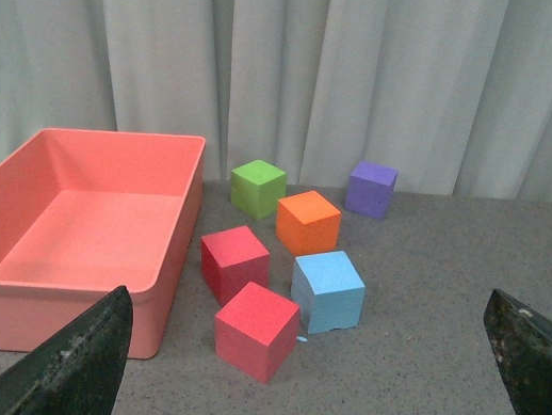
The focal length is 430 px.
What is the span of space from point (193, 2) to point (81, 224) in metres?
0.342

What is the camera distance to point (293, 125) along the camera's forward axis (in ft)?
2.271

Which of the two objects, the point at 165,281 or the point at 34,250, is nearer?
the point at 165,281

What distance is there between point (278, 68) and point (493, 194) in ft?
1.398

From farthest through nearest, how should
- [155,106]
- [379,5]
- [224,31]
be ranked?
[155,106], [224,31], [379,5]

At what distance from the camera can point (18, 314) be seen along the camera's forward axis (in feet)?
1.196

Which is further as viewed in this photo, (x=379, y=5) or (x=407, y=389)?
(x=379, y=5)

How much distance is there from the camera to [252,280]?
47.6 centimetres

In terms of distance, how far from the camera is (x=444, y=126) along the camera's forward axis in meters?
0.667

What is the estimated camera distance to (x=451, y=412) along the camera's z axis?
15.15 inches

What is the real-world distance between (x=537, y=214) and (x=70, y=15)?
0.783 m

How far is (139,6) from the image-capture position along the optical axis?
0.594 metres

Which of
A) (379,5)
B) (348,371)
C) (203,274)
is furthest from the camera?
(379,5)

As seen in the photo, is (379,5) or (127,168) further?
(127,168)

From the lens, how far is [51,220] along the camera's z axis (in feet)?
1.936

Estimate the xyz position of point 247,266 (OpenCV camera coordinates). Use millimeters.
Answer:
(-31, 64, 463)

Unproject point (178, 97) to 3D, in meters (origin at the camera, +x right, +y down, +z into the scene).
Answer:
(-0.151, -0.169, 0.658)

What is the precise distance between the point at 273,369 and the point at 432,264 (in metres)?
0.288

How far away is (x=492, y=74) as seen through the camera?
64.8 centimetres

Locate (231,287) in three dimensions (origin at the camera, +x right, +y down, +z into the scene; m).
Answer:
(-0.049, 0.089, 0.466)

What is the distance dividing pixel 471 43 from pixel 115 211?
0.556 metres

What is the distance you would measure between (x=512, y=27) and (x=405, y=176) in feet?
0.841

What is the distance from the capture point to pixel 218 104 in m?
0.673
